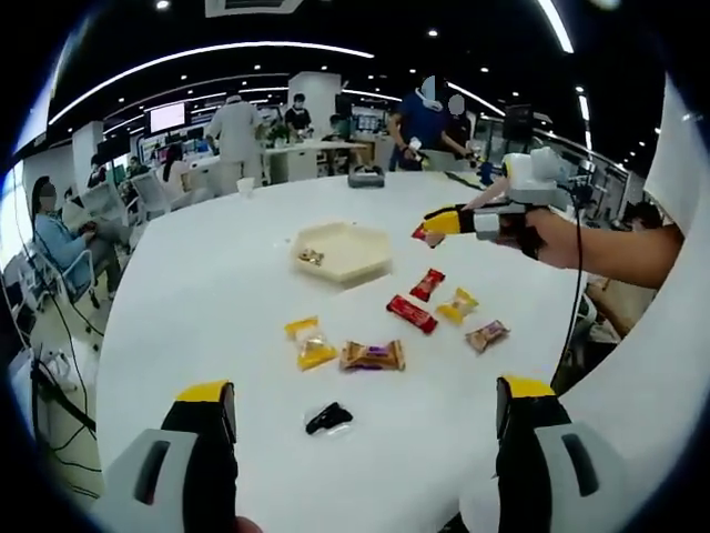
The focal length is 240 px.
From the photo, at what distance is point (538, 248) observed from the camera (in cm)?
24.6

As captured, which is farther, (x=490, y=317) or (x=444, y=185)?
(x=444, y=185)

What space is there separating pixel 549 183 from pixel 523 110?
1.987 meters

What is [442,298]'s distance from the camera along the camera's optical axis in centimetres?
41.0

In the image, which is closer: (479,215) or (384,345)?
(479,215)

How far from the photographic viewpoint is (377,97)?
4824 millimetres

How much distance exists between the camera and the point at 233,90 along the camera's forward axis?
3967 millimetres

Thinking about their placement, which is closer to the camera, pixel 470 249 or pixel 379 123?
pixel 470 249

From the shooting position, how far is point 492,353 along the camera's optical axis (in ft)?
1.000

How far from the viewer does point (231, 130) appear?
1.652 meters

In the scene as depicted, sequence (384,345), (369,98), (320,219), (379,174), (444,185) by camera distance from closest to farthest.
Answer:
(384,345) < (320,219) < (379,174) < (444,185) < (369,98)

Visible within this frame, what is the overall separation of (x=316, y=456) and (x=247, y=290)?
0.308 m

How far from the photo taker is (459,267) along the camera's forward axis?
501 mm

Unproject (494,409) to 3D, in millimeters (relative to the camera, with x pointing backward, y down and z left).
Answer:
(-230, 175, -171)

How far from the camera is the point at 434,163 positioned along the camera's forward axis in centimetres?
152.3

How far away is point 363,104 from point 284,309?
247.33 inches

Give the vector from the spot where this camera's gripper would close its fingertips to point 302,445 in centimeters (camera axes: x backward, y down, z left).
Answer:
(-7.2, 13.4, 6.0)

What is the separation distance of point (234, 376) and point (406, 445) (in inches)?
8.96

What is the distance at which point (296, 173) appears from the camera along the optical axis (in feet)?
8.683

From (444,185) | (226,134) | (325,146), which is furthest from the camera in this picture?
(325,146)

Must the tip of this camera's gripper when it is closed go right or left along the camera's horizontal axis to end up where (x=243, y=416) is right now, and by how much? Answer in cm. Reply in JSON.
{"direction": "left", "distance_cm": 13.5}

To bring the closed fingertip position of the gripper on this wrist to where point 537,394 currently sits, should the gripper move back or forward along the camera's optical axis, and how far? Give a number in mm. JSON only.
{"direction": "back", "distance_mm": 52}

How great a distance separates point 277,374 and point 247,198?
801 mm

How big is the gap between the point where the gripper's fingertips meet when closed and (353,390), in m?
0.164

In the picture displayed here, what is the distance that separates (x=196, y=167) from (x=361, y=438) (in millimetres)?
2779

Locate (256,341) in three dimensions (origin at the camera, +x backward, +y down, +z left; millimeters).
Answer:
(-308, 100, 151)

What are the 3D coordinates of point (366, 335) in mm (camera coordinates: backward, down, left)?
(-333, 91, -8)
